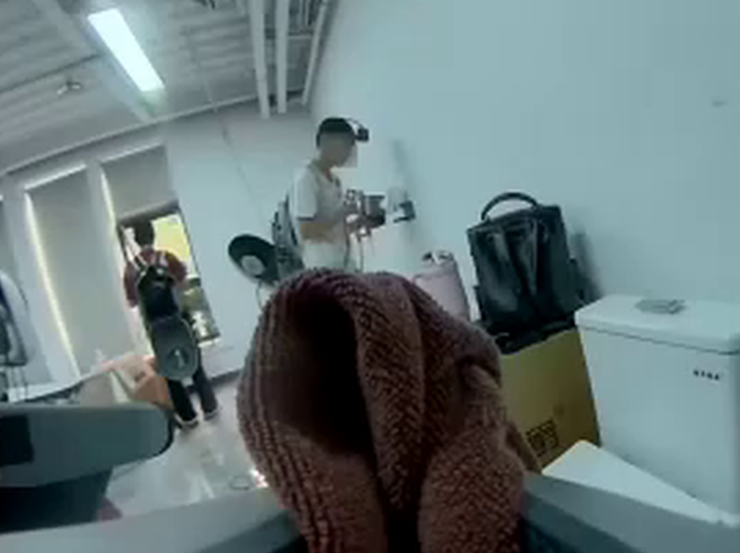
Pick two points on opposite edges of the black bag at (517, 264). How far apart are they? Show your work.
Actual size ≈ 23.1 cm
Edges: (477, 273), (568, 253)
Apparent size = √((568 - 477)² + (273 - 253)²) = 93 px
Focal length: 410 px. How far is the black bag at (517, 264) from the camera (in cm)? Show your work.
Depth = focal length · actual size / apparent size = 410 · 23.1 / 93 = 101.8 cm
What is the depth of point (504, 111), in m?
1.22
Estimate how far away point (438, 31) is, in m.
1.41
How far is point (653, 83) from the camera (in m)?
0.74
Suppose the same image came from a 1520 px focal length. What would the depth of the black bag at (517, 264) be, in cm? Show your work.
Depth = focal length · actual size / apparent size = 1520 · 23.1 / 93 = 377.5 cm
